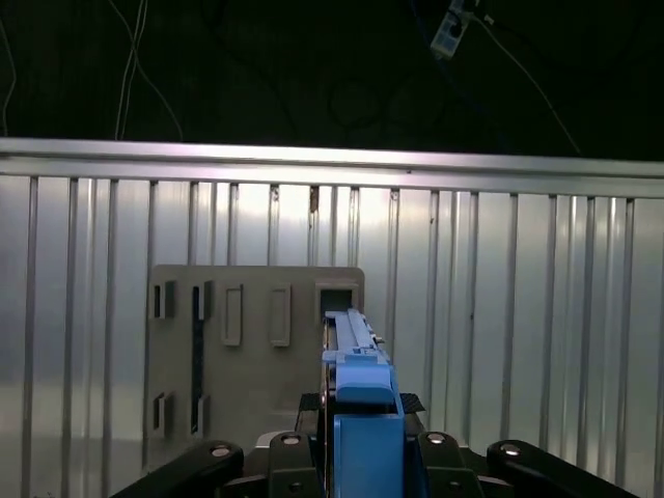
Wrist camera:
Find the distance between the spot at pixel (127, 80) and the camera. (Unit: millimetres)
1242 millimetres

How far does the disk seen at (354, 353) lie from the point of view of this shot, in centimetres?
15.1 centimetres

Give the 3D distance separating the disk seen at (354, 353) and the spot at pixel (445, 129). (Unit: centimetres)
121.3 centimetres

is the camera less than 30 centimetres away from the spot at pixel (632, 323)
no

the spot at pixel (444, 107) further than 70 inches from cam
no

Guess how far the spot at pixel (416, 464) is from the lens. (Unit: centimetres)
11.0 centimetres

